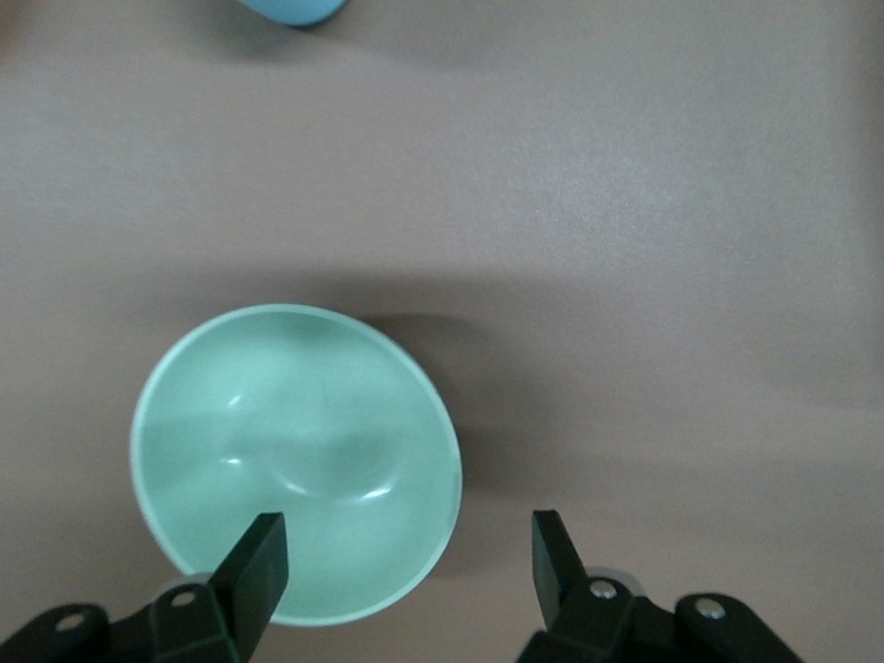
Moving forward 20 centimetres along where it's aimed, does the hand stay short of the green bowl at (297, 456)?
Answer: nope
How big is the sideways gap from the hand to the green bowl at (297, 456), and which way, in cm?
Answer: 6.1 centimetres to the left
